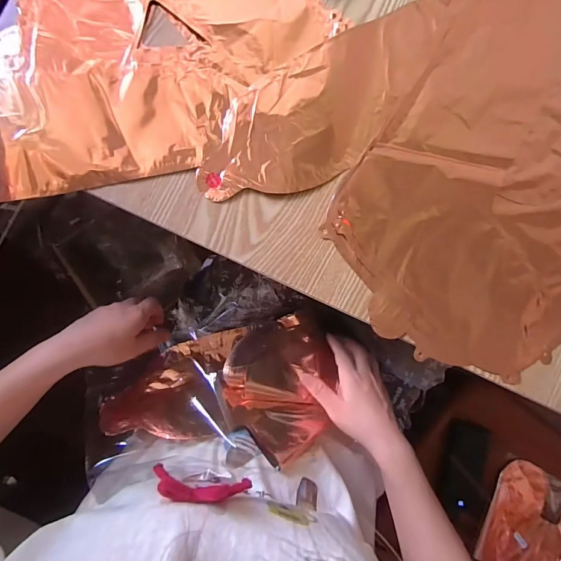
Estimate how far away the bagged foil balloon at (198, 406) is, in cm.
43.0
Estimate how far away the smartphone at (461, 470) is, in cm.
69.7
